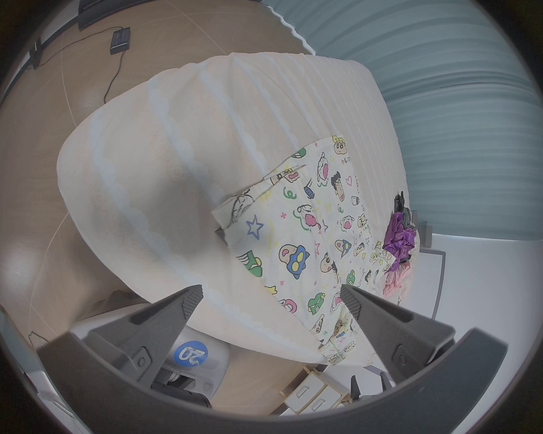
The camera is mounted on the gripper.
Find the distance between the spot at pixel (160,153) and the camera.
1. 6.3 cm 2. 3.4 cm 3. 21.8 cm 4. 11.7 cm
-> 4
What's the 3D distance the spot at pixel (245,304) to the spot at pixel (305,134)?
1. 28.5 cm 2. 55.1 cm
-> 1
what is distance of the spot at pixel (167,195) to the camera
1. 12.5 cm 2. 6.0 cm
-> 1
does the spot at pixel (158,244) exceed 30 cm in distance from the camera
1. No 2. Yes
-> 1
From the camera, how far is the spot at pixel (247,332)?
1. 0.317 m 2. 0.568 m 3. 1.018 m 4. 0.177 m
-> 4
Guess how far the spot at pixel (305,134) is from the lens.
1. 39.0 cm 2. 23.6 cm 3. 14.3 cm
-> 2
